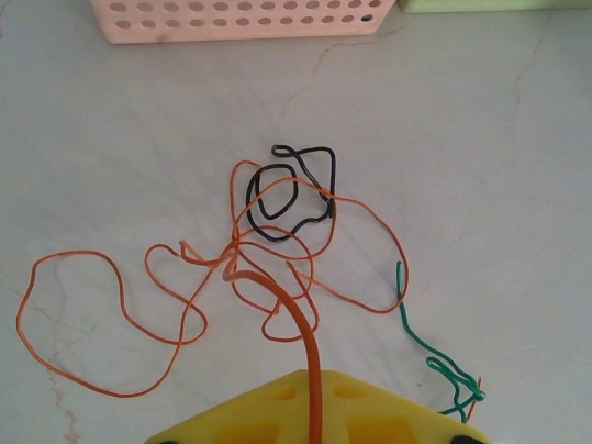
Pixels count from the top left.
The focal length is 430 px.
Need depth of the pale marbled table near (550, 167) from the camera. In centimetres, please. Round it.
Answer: 33 centimetres
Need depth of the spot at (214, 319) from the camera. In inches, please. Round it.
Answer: 10 inches
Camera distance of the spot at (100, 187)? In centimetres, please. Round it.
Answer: 27 centimetres
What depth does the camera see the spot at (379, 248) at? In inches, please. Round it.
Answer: 11 inches
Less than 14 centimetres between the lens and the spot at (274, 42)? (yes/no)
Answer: no
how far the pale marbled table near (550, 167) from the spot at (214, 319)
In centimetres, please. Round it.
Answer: 28 centimetres
